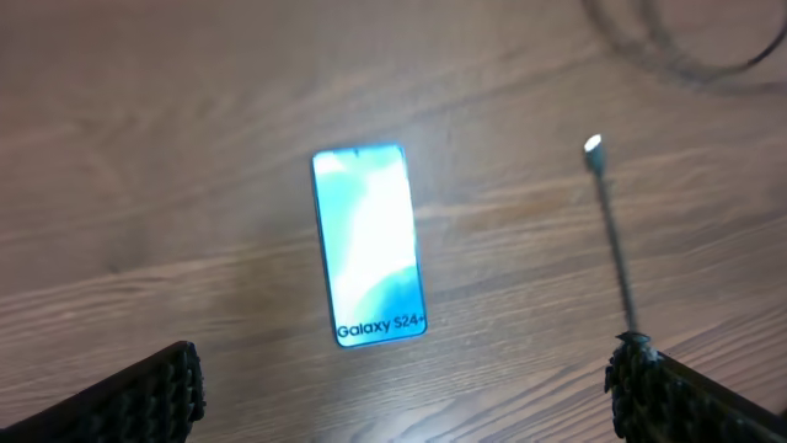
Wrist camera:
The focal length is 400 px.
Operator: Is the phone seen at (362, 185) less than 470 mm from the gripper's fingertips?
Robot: Yes
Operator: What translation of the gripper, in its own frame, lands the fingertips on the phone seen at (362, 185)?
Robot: Left 26 mm, down 45 mm and forward 238 mm
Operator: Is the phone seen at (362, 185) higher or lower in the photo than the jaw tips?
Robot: Higher
